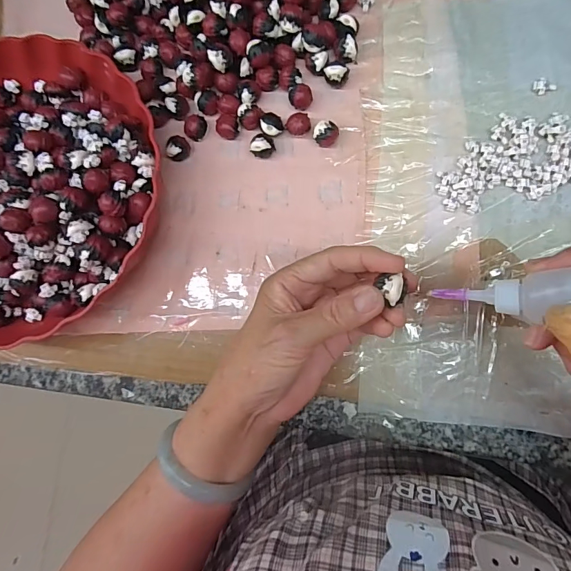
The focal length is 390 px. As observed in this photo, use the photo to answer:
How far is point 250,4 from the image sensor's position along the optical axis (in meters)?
0.322

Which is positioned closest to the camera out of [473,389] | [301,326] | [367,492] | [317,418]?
[301,326]

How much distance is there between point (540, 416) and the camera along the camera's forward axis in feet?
0.897

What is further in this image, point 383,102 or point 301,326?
point 383,102

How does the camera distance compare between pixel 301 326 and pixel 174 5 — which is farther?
pixel 174 5

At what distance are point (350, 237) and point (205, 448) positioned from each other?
0.177 metres

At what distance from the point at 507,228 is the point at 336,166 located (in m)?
0.144

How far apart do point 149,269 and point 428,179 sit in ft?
0.796

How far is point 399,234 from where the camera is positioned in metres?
0.299

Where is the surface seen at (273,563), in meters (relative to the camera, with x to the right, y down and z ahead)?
(-0.005, 0.139, 0.211)

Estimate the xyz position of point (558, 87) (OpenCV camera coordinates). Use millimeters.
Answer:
(218, -158, 280)

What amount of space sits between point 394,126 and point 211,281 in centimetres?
19.8

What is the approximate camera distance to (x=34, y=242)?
1.022ft

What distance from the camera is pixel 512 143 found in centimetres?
28.0

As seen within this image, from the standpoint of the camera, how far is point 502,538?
211 millimetres

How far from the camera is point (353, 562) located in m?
0.204

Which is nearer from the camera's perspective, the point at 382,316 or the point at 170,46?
the point at 382,316

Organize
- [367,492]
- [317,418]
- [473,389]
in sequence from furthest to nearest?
[317,418], [473,389], [367,492]

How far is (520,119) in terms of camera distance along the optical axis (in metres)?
0.284

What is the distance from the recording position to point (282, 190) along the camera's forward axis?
32.5cm

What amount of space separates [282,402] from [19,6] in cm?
46.9

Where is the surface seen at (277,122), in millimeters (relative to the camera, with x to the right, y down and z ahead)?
(-5, -136, 317)

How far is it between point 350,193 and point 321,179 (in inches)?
1.08
